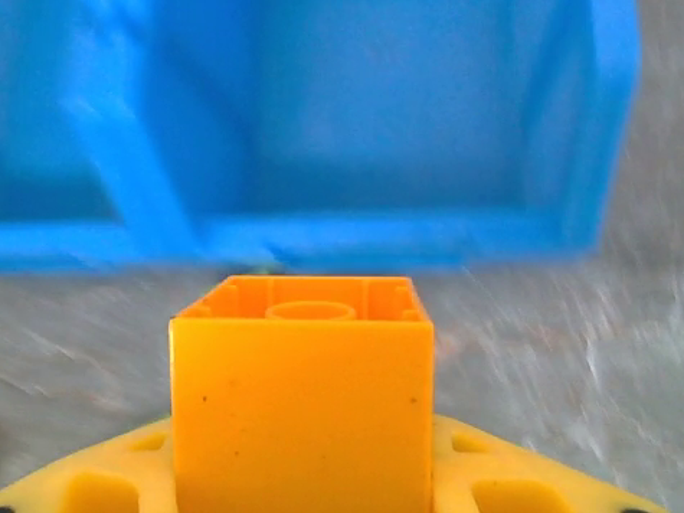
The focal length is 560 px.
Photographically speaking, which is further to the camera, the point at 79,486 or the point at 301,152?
the point at 301,152

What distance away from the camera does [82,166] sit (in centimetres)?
29.2

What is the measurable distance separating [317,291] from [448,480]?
0.037 meters

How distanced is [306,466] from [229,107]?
20.3 cm

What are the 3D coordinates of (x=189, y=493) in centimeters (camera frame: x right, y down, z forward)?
(-1.8, 2.9, 6.8)

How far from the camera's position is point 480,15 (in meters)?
0.269

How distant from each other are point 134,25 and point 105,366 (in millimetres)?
168

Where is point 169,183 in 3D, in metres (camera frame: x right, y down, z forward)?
(-0.059, -0.025, 0.189)

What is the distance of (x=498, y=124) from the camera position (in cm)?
25.7

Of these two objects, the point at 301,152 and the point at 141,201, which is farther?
the point at 301,152

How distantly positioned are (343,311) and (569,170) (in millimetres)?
121

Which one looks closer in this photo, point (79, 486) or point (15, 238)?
point (79, 486)

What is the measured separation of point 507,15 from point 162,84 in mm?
171

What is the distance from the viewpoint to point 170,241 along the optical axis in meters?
0.210

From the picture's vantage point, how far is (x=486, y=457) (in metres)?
0.077

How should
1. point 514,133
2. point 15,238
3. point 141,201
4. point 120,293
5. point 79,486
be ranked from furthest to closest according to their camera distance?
point 120,293, point 514,133, point 15,238, point 141,201, point 79,486

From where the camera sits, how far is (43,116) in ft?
0.991

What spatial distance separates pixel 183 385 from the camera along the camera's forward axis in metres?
0.068

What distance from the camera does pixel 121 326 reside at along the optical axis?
0.273 metres

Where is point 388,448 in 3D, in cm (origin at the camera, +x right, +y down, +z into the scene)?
(0.5, 2.3, 6.9)

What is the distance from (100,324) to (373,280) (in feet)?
0.727

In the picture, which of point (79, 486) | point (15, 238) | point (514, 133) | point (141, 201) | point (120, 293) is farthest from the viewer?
point (120, 293)

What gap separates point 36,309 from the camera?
28.3 cm
